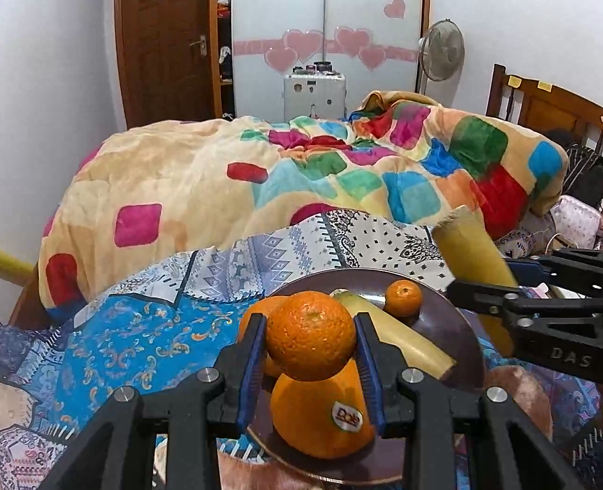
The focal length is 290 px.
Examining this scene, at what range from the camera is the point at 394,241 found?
15.42 inches

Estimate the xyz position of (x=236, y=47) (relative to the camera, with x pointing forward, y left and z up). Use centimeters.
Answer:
(150.1, 43.3, 127.3)

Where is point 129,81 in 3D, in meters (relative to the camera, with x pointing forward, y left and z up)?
(1.843, 1.493, 1.402)

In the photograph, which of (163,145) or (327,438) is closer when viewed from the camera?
(327,438)

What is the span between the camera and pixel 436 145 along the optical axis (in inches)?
26.10

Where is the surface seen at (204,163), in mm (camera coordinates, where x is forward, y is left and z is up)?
(570, 207, 172)

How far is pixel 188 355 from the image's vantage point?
0.21 meters

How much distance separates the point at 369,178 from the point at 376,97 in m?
0.60

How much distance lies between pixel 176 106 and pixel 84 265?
2.17 meters

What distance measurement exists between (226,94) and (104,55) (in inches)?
51.10

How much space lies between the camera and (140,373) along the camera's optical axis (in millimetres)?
197

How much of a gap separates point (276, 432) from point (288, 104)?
63.94 inches

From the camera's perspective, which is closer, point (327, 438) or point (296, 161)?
point (327, 438)

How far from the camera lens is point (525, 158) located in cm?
45.7

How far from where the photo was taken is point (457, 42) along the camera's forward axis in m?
1.21

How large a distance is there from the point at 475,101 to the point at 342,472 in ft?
6.33

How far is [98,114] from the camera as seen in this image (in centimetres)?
166.5

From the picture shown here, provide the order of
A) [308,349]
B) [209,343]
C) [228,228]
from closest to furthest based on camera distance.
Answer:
[308,349] → [209,343] → [228,228]

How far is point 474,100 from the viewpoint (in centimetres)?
138.6

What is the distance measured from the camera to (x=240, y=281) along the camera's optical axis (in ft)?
1.25

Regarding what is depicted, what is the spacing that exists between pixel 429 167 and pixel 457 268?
21.11 inches

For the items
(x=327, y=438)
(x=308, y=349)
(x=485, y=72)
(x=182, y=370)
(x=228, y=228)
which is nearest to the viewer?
(x=308, y=349)

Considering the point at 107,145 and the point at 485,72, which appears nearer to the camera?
the point at 107,145
